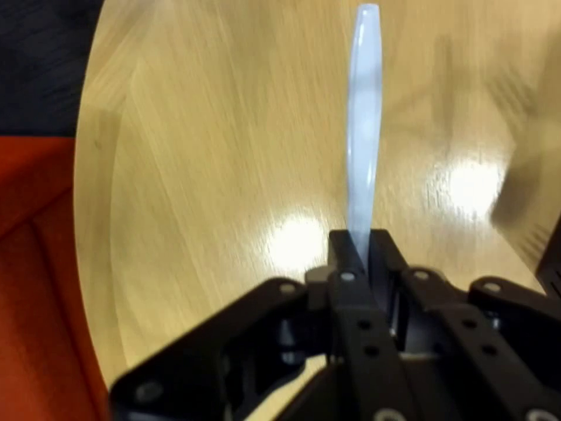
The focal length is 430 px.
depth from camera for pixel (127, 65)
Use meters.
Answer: Roughly 0.291 m.
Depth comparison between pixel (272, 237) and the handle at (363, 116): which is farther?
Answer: Pixel (272, 237) is deeper.
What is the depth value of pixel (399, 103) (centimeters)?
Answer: Pixel (399, 103) sits about 28.2 cm away.
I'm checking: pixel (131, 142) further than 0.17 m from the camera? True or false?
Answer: True
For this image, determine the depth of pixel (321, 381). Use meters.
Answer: The depth is 0.089 m.
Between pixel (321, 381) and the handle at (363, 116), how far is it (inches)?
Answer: Approximately 3.8 in.
